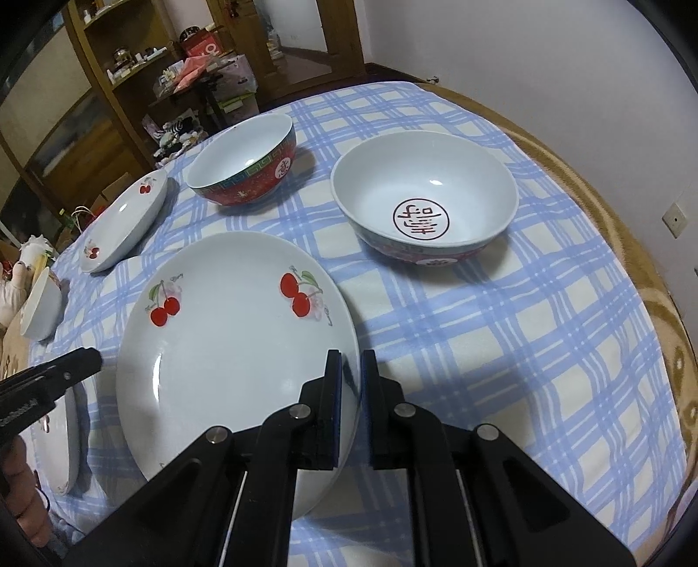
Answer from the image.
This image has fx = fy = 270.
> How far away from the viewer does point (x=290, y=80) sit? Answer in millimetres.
Roughly 1475 millimetres.
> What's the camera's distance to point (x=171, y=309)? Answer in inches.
6.8 inches.
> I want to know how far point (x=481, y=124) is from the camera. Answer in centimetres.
Its depth is about 25.6 centimetres.
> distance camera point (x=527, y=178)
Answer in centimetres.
20.5 centimetres.
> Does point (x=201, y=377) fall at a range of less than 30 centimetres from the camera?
Yes
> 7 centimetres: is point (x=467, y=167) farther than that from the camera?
Yes
